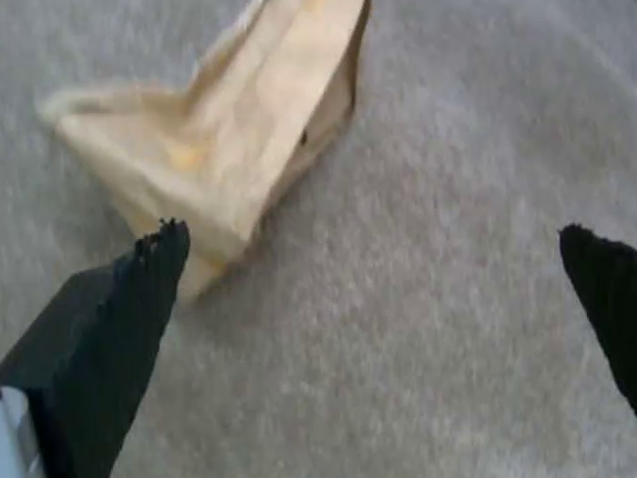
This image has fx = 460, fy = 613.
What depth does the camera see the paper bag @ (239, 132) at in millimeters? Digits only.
178
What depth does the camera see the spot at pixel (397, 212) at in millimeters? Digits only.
273
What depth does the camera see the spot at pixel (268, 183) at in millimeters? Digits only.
168
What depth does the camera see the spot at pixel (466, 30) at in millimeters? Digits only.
357
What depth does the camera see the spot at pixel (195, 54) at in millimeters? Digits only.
247
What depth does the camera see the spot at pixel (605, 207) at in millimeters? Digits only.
362
